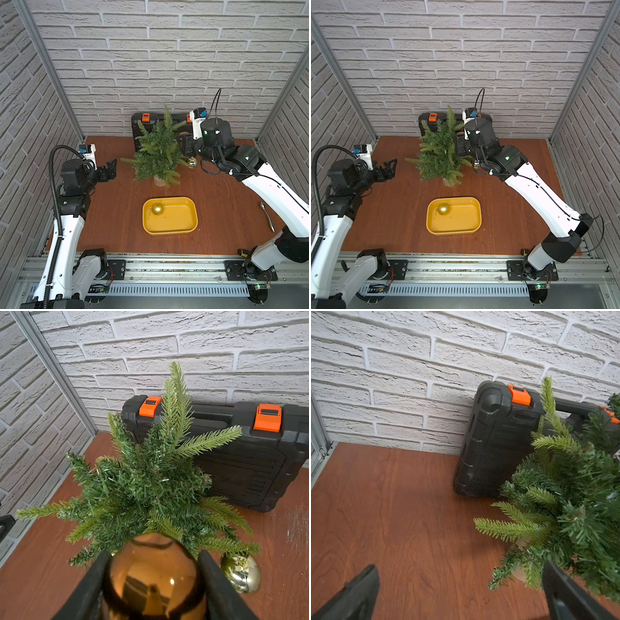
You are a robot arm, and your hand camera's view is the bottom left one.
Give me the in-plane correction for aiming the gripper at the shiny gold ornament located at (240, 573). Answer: Roughly 11.7cm right and 14.7cm down.
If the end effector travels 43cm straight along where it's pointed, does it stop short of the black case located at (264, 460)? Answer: No.
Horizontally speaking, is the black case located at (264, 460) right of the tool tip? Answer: Yes.
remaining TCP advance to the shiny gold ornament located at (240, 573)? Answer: The shiny gold ornament located at (240, 573) is 8.9cm ahead.
